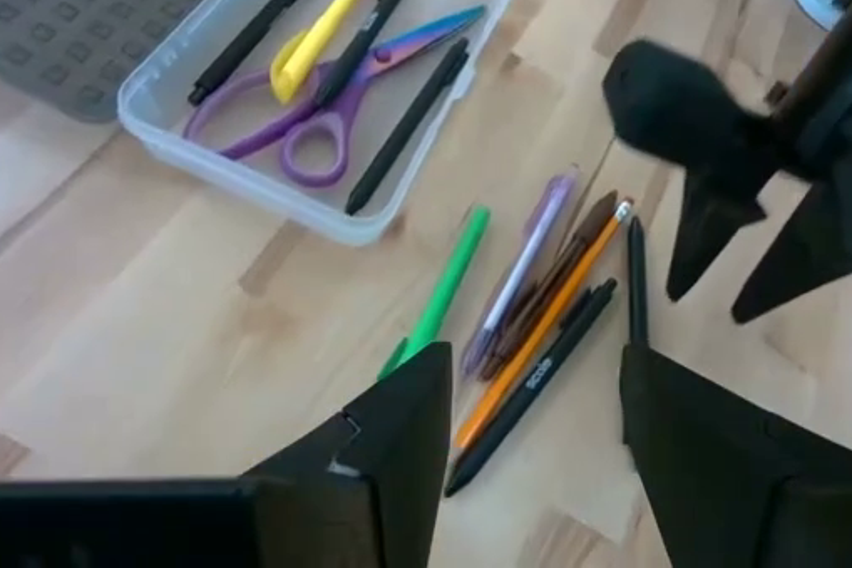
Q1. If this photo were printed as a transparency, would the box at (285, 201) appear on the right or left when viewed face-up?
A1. left

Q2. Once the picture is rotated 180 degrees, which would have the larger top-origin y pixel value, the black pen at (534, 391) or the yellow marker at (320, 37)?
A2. the yellow marker

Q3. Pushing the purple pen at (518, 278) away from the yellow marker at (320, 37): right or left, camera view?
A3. right

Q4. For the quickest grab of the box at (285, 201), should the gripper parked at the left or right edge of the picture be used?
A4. left

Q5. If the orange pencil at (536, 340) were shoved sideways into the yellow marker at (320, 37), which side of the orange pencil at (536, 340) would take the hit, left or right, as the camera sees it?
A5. left

